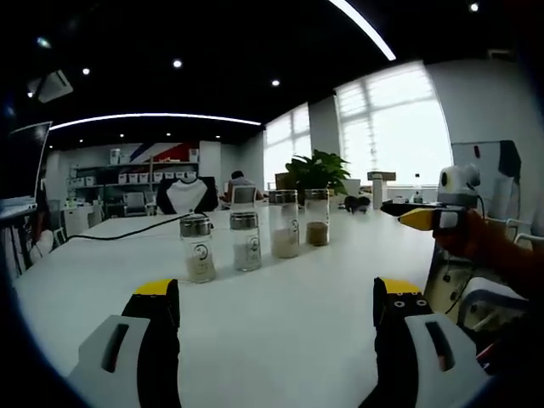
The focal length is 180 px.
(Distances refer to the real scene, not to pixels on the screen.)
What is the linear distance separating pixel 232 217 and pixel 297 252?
0.140 meters

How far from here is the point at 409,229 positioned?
0.446m

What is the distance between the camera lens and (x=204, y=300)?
0.558 ft

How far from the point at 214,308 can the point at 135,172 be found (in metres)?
5.184

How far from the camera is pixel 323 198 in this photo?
0.363 meters

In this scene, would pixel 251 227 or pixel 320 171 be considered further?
pixel 320 171

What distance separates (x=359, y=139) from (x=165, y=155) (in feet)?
15.902

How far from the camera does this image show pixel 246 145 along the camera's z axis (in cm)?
517.7

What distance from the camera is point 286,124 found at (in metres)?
3.743

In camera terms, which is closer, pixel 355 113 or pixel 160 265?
pixel 160 265

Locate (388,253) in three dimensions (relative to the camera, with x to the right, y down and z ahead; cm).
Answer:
(21.0, 9.6, 28.5)

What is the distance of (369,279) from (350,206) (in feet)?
2.407

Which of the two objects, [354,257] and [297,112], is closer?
[354,257]

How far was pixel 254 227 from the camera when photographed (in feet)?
0.869

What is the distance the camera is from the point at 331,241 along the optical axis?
15.97 inches

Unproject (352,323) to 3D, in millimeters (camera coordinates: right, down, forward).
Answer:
(68, 110, 126)

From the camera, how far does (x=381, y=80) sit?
1.845 meters

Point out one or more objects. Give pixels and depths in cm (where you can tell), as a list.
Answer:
- black cable (127, 232)
- white table (280, 340): 11.5 cm
